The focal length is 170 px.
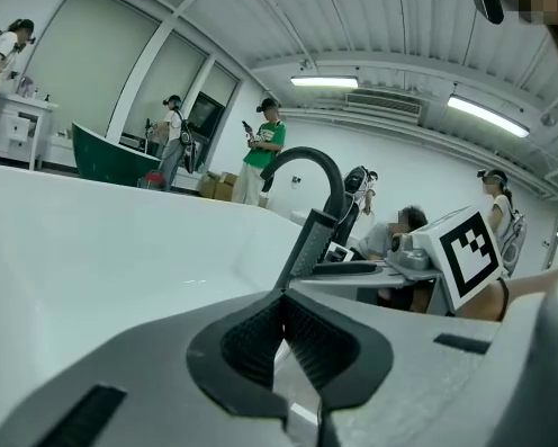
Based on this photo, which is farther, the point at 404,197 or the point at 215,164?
the point at 215,164

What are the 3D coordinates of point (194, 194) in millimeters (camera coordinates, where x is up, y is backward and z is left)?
(580, -3244, 1748)

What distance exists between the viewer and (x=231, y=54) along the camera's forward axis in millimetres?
2190

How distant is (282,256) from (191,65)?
355.3cm

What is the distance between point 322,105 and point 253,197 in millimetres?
2949

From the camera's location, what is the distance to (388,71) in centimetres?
166.7

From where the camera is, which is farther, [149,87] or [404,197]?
[404,197]

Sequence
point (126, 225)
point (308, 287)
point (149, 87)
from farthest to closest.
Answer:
point (149, 87), point (126, 225), point (308, 287)

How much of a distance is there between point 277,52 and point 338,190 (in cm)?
346.3

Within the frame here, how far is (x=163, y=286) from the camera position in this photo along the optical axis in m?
0.76

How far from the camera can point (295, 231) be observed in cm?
117.4

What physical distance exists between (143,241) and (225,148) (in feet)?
10.76

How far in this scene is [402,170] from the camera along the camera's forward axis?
9.071 ft

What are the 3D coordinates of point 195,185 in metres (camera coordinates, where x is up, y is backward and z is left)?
(0.764, -3.223, 1.725)

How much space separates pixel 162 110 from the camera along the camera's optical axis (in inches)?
87.47

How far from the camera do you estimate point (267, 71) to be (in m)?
2.75

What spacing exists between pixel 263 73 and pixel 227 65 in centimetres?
79.3

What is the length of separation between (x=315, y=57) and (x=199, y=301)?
329.3 cm

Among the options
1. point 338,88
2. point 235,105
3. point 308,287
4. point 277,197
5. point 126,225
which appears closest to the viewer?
point 308,287

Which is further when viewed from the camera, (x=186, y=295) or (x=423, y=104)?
(x=423, y=104)

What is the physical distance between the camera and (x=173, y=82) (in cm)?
208.0

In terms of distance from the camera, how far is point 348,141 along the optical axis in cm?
327.5

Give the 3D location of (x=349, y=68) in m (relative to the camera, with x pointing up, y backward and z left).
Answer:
(2.458, -1.960, -1.139)
